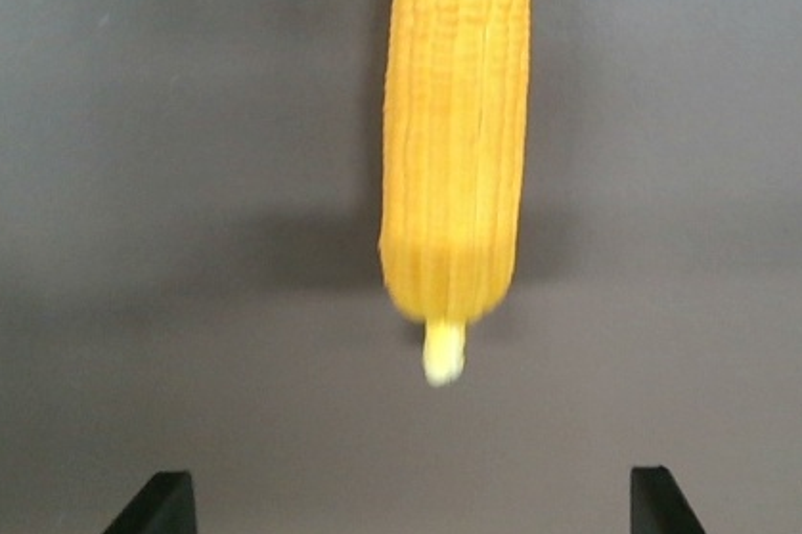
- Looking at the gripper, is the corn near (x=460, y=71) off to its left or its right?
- right
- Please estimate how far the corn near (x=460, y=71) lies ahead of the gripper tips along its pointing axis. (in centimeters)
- 8.1 centimeters
